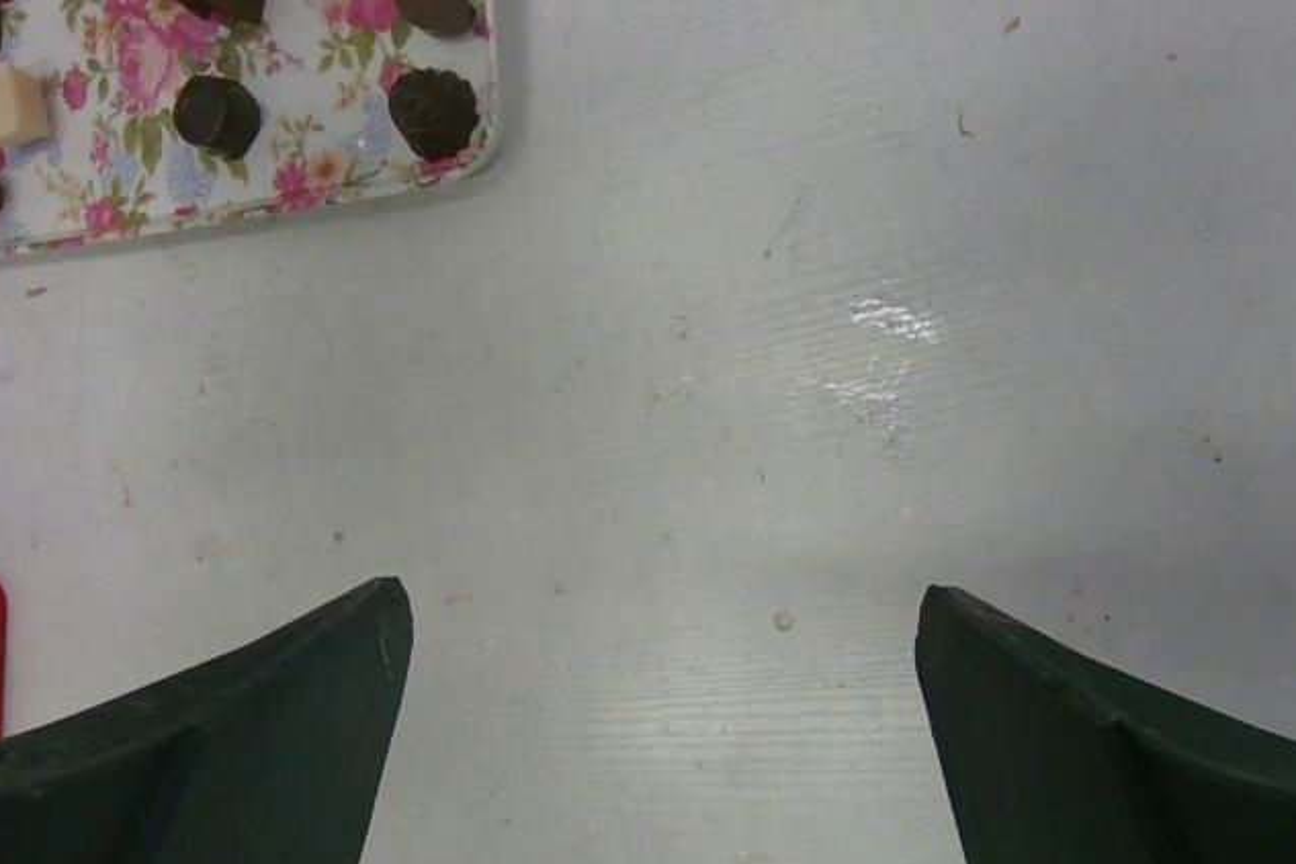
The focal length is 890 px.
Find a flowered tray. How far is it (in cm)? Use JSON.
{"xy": [109, 183], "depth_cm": 35.5}
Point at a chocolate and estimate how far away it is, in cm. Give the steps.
Pixel: (435, 113)
Edge pixels: (434, 70), (434, 160)
Apparent size = 160 - 70 = 90 px
True size ≈ 2.8 cm
Depth = focal length * true size / apparent size = 890 * 2.8 / 90 = 27.7 cm
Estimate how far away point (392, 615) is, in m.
0.138
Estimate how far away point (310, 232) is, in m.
0.329
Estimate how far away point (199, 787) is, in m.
0.083
